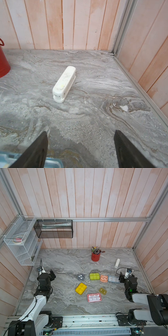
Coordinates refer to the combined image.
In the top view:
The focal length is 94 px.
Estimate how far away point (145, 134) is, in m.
0.202
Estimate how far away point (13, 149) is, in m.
0.163
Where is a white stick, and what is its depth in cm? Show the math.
Position in the image: (64, 83)
Edge pixels: (55, 101), (72, 66)
Size in pixels = sqrt((72 - 55)^2 + (101 - 66)^2) = 39 px
Actual size: about 10.6 cm
Distance from the camera = focal length * actual size / size in pixels = 94 * 10.6 / 39 = 25.5 cm
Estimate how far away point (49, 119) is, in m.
0.208
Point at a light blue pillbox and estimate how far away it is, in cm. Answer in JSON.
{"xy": [1, 160], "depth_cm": 14.5}
